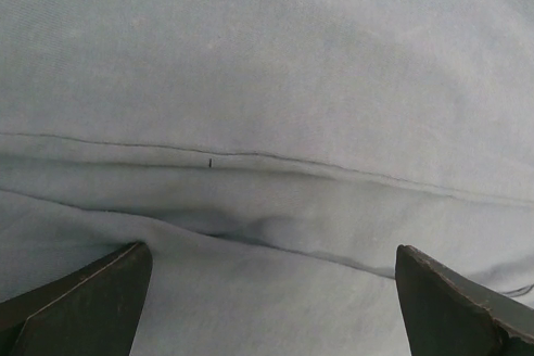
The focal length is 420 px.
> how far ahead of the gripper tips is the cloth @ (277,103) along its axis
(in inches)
2.0 in
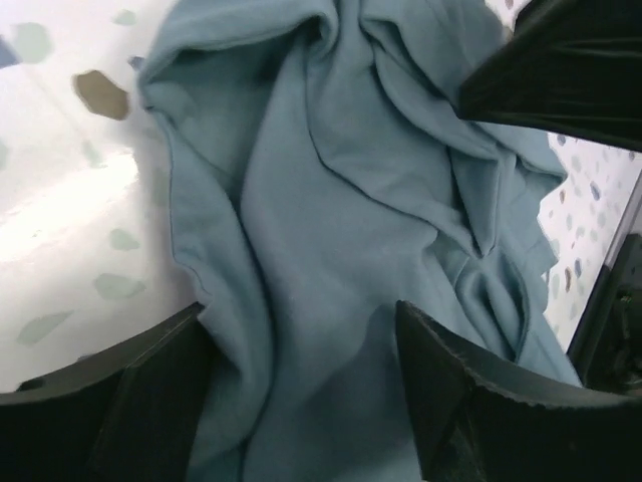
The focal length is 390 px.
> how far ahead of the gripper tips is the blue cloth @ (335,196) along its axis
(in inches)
1.4 in
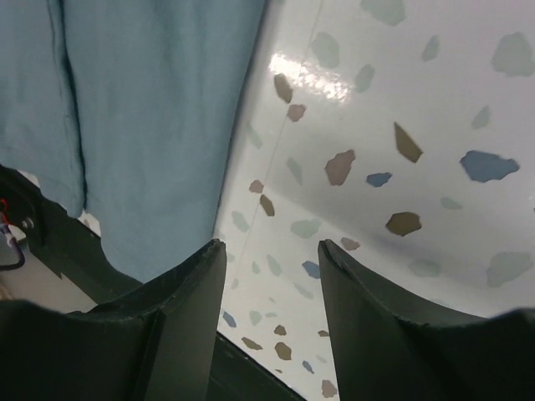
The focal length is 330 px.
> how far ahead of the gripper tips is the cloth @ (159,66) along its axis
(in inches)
3.9 in
